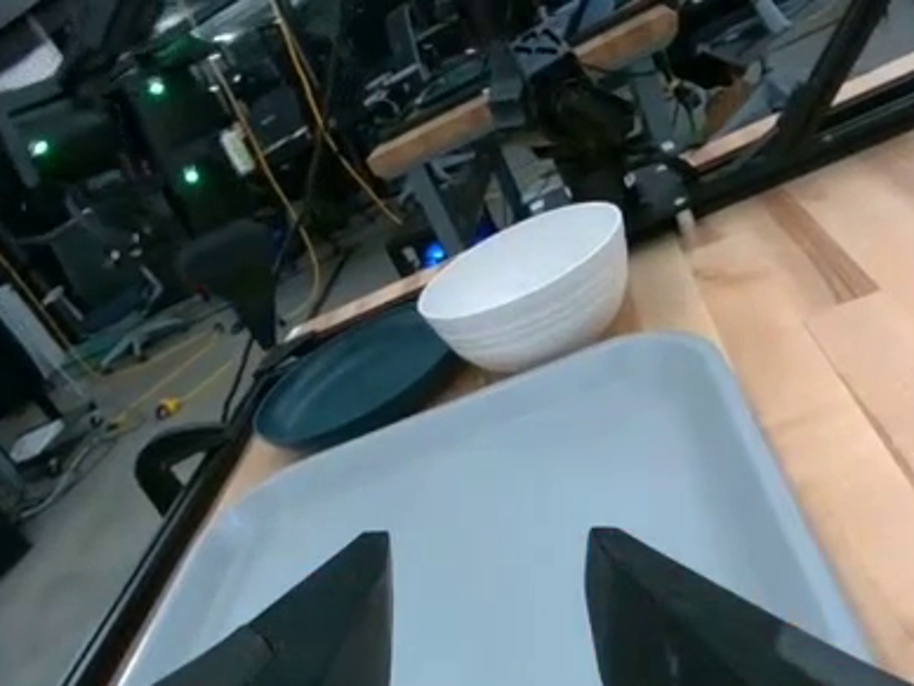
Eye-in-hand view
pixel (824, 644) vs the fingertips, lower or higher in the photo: lower
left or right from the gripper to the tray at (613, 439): right
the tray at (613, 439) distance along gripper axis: 30.5 cm
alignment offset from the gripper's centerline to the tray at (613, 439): right 9.3 cm, down 9.5 cm
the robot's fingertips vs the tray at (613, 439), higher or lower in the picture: lower
